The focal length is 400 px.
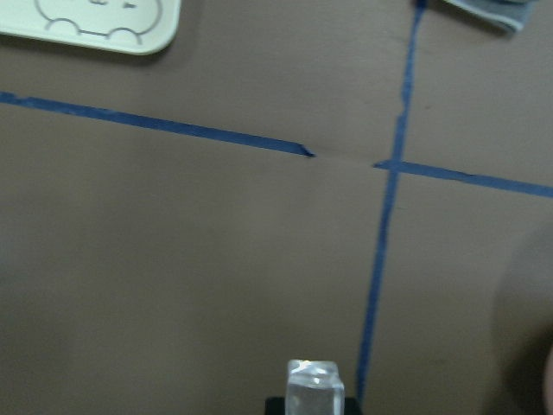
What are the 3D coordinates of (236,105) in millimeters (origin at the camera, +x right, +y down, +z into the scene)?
(-37, -91, 361)

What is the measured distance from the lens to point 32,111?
0.36 m

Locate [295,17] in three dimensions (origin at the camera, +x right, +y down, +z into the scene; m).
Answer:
(0.017, -0.170, 0.361)

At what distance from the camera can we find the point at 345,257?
36.4cm

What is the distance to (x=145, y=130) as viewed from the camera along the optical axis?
1.183 feet

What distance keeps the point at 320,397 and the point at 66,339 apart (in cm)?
29.9

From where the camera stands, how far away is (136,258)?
362 mm

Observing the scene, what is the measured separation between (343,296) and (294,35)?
0.24 m

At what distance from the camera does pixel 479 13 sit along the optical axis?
0.36m

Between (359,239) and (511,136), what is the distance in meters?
0.17

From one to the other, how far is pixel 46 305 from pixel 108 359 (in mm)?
74

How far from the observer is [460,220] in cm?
36.4

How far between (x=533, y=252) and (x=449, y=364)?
128mm

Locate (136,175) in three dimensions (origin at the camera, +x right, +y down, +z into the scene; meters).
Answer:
(-0.127, -0.027, 0.361)

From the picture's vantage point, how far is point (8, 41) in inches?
14.10

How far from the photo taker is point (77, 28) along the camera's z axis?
0.36m

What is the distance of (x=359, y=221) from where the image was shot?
364mm

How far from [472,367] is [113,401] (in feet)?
1.08
